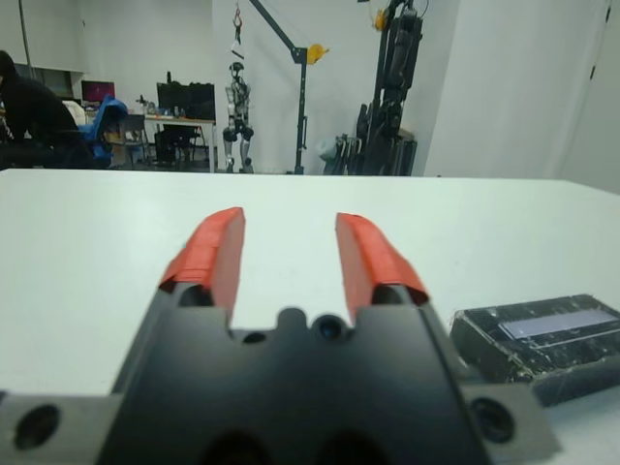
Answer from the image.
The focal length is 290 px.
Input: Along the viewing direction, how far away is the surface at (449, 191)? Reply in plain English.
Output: The camera sees the surface at (449, 191) at a depth of 0.56 metres.
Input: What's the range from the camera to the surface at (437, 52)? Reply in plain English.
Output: The surface at (437, 52) is at a depth of 2.25 metres.
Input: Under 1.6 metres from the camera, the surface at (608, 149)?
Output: Nope.
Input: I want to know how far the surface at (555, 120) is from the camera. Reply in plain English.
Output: The scene depth at the surface at (555, 120) is 2.35 metres.
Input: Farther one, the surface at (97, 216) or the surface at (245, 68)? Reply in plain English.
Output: Of the surface at (97, 216) and the surface at (245, 68), the one sitting further away is the surface at (245, 68).
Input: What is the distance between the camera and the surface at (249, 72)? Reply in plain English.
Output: The surface at (249, 72) sits 2.46 metres from the camera.
